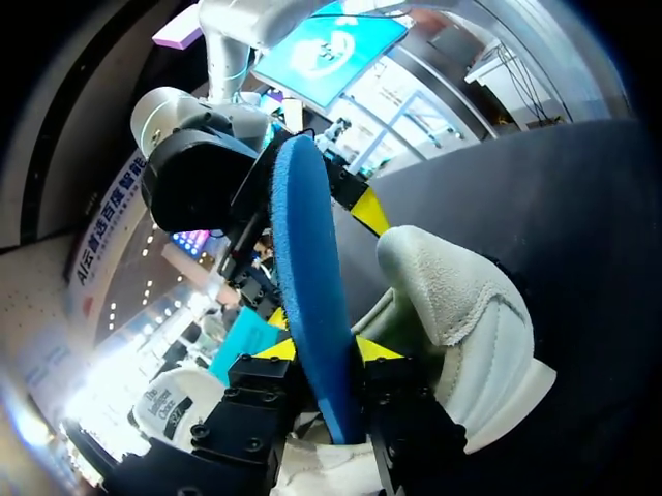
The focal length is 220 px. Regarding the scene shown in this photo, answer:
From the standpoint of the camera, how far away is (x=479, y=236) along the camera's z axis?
18.9 centimetres

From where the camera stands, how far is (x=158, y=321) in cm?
470.0

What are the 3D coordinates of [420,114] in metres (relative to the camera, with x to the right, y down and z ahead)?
(1.211, -1.851, 2.303)

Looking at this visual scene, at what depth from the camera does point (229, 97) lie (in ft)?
1.418

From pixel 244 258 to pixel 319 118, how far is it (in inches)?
225.57

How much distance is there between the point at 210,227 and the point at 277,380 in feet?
0.408

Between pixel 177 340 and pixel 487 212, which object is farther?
pixel 177 340

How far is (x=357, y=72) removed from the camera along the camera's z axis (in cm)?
108.5

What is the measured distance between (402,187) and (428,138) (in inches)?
118.05

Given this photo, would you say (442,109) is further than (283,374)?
Yes

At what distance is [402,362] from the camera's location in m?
0.081

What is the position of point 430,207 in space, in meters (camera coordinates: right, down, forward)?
(0.162, -0.074, 0.319)

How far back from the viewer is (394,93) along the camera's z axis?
104.55 inches

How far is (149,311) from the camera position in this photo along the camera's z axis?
15.595 ft

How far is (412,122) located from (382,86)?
870 millimetres

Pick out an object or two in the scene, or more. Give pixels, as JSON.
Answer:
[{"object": "blue-edged insole", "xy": [311, 299]}, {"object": "shoe", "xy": [470, 310]}]

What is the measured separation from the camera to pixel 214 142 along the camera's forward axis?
0.361ft

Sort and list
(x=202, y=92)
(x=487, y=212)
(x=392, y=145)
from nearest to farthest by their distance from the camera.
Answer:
1. (x=487, y=212)
2. (x=392, y=145)
3. (x=202, y=92)
